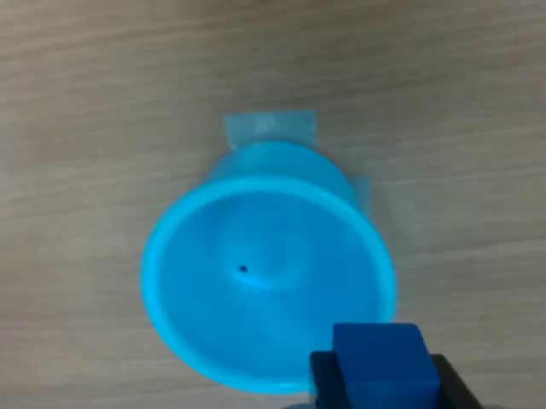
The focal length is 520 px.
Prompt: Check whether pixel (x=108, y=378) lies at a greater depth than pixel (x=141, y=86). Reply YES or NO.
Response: YES

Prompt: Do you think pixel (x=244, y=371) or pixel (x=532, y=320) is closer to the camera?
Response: pixel (x=244, y=371)

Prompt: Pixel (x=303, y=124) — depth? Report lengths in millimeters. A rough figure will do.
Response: 252

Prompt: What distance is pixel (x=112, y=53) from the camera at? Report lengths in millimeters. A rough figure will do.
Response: 246

